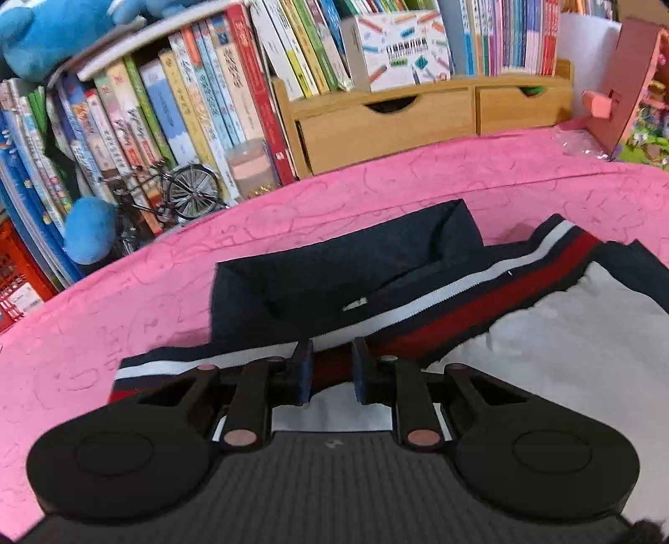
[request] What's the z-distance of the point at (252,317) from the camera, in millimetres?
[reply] 168 millimetres
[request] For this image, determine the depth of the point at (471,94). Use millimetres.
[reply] 327 millimetres
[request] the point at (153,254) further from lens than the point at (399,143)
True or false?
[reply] false
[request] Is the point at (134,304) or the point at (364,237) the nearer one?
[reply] the point at (364,237)
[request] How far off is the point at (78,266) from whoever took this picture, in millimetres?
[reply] 293 millimetres
